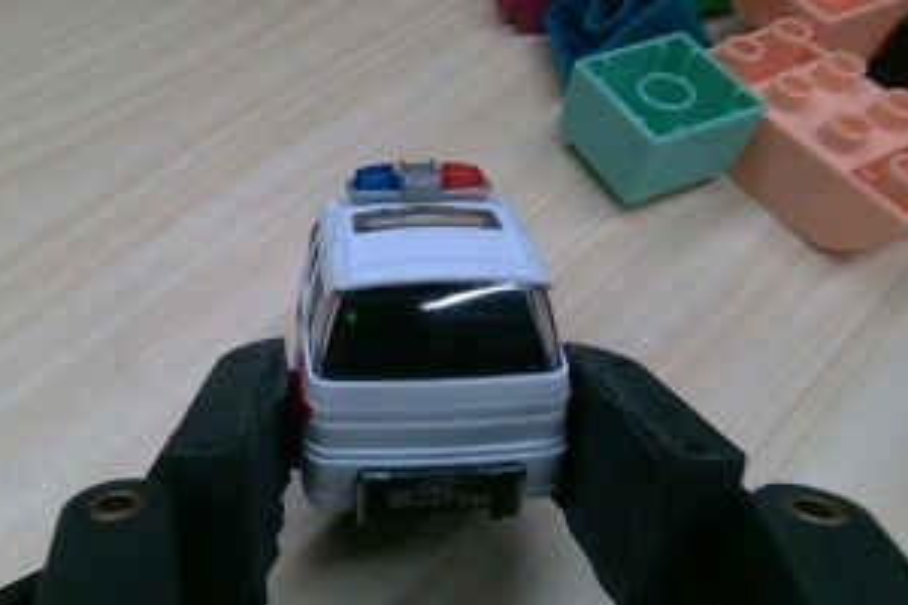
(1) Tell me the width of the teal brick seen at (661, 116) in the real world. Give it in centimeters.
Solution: It measures about 4 centimeters.
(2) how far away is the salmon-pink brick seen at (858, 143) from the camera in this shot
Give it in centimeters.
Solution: That's 14 centimeters.
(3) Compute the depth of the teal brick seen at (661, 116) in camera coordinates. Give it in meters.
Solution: Somewhere near 0.15 meters.
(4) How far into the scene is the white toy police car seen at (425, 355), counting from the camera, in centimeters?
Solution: It's about 8 centimeters away.
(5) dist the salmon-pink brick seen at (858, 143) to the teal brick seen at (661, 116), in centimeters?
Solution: Roughly 4 centimeters in a straight line.
